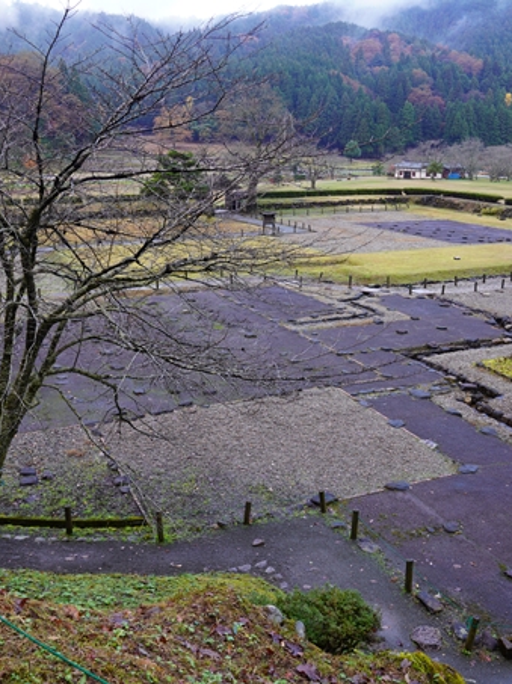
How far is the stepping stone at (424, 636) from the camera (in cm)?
764.5
